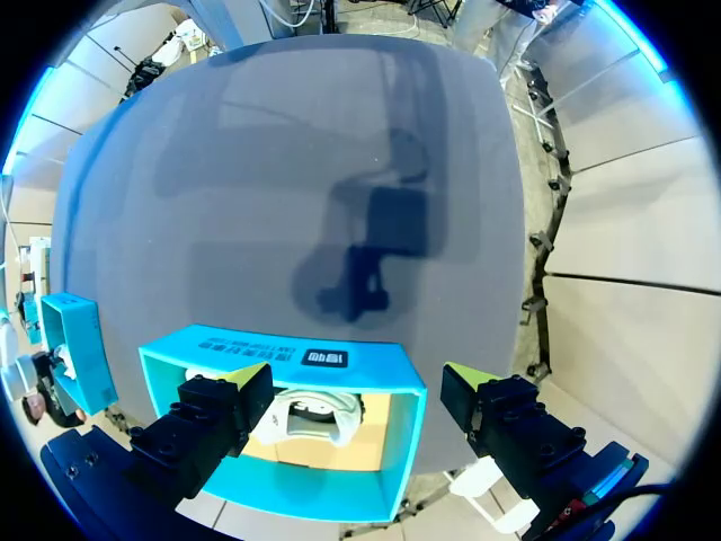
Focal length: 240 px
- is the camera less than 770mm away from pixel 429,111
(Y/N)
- Y
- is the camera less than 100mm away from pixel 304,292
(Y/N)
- N
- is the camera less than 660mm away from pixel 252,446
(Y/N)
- Y
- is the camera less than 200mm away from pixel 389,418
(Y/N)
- N
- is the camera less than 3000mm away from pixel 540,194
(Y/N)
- Y
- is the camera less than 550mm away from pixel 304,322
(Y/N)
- Y
